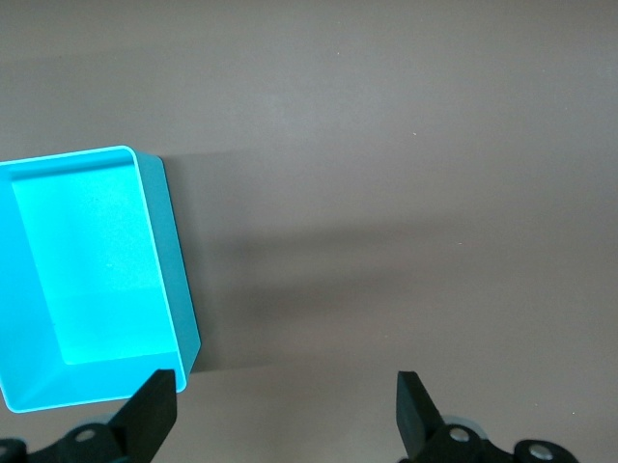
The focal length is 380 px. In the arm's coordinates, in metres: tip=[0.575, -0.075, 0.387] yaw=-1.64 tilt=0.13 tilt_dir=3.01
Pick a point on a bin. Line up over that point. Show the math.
Bin: at (174, 261)
Going straight down, the gripper lands at: (306, 219)
Error right in the image ≈ -0.184 m
Error up in the image ≈ -0.048 m
Image right, in the arm's axes = (cos(yaw), sin(yaw)) = (cos(-1.64), sin(-1.64)) = (-0.069, -0.998)
Image up, in the arm's axes = (-sin(yaw), cos(yaw)) = (0.998, -0.069)
Move = error right × image right + error up × image up = -0.184 × (-0.069, -0.998) + (-0.048) × (0.998, -0.069) = (-0.035, 0.187) m
New position = tip + move = (0.575, -0.075) + (-0.035, 0.187) = (0.540, 0.112) m
Length of the move = √((-0.035)² + 0.187²) = 0.190 m
Lined up before moving (within 0.02 m)? 0.190 ≥ 0.02, so no
